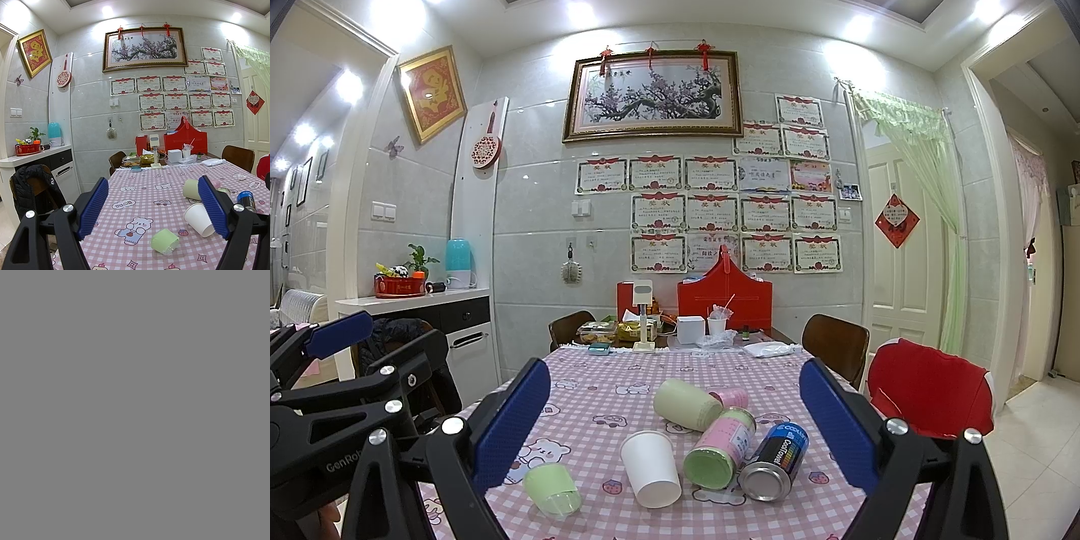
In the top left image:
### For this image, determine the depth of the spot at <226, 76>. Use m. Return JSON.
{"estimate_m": 1.36}

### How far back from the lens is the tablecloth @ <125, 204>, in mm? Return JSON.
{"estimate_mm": 517}

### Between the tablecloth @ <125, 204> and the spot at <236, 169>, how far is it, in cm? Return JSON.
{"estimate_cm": 68}

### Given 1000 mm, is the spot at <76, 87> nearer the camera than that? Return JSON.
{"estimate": false}

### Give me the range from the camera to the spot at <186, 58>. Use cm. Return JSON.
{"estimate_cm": 139}

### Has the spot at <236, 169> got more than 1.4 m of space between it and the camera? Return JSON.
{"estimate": false}

